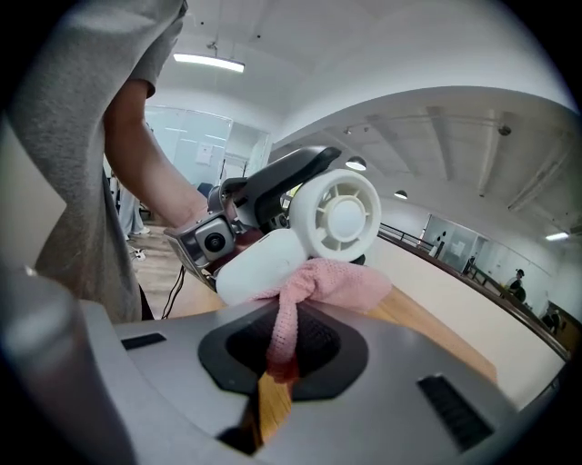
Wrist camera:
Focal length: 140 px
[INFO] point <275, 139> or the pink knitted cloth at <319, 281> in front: the pink knitted cloth at <319, 281>
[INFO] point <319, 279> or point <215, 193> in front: point <319, 279>
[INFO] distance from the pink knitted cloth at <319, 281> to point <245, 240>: 87 mm
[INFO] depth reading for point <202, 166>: 2663 mm
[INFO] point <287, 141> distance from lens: 2741 mm
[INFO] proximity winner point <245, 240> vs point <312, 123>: point <245, 240>
